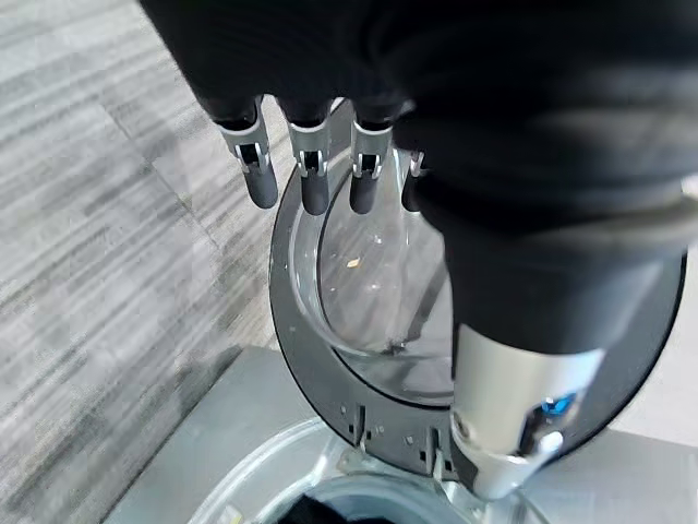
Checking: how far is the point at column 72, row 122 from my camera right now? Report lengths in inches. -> approx. 19.2 inches
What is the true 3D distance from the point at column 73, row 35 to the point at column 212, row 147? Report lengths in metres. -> approx. 0.234 metres
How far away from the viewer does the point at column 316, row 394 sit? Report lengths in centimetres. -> approx. 43.7 centimetres
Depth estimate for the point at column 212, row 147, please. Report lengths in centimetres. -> approx. 64.9 centimetres
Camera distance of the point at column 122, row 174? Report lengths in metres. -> approx. 0.537 metres
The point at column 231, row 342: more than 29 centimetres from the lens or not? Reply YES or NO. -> YES
